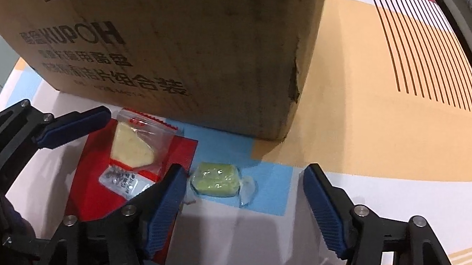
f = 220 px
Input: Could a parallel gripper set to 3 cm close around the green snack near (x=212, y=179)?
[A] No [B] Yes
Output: B
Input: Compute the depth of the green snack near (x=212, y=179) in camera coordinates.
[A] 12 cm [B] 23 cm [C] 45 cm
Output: A
